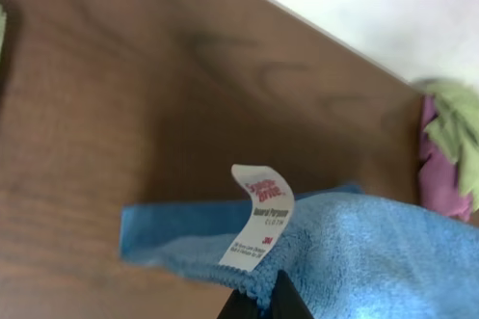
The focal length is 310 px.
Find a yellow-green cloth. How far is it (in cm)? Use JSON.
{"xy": [460, 133], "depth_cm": 51.9}
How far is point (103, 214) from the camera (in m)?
0.27
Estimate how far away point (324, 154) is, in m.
0.42
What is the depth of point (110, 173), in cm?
27.5
